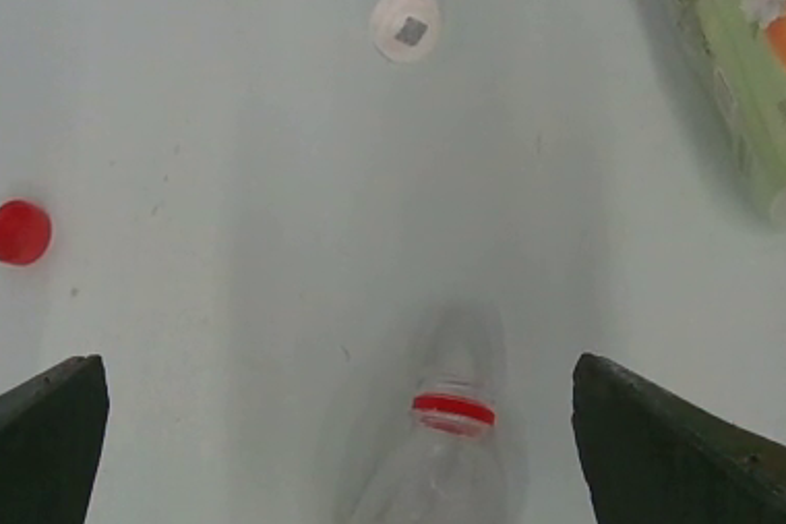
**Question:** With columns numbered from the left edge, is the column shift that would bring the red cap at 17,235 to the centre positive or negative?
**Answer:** positive

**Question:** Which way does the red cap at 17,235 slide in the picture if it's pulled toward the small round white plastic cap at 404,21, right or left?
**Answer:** right

